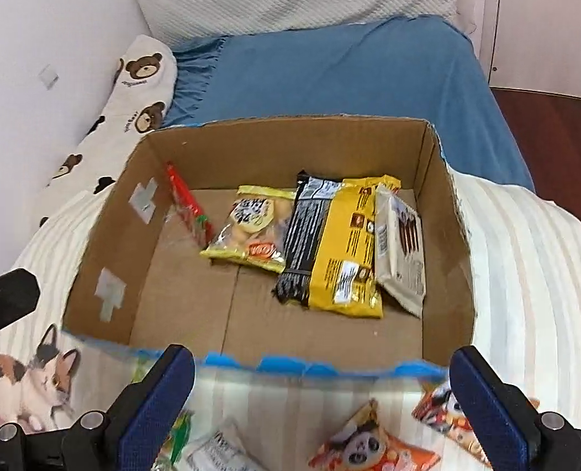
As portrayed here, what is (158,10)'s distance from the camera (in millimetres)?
1325

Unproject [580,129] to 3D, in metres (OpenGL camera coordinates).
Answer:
(1.512, 0.590, -1.259)

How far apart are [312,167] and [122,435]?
0.359 metres

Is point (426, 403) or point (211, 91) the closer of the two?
point (426, 403)

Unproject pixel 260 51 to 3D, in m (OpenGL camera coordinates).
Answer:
(-0.137, 0.774, -1.286)

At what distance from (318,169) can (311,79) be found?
857 millimetres

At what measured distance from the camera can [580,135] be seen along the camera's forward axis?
4.082 feet

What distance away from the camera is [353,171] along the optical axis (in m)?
0.387

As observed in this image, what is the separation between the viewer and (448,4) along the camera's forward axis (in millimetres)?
1145

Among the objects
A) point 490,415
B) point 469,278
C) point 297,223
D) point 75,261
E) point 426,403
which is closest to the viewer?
point 490,415

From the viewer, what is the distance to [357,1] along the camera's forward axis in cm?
122.0

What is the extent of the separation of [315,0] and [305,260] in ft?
4.610

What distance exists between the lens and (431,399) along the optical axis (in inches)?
10.55

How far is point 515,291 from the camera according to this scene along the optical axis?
29.6cm

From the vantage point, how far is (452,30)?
44.28 inches

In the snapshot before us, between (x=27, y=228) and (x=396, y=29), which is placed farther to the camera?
(x=396, y=29)

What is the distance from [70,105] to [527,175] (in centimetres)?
157.2

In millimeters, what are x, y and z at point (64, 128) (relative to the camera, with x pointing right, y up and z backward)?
(-871, 412, -1055)

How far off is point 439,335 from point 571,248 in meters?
0.248

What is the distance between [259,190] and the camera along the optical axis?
416 mm

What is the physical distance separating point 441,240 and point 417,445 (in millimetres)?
192

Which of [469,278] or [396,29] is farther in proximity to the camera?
[396,29]

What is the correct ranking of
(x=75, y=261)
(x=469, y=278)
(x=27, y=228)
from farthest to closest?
(x=27, y=228), (x=75, y=261), (x=469, y=278)
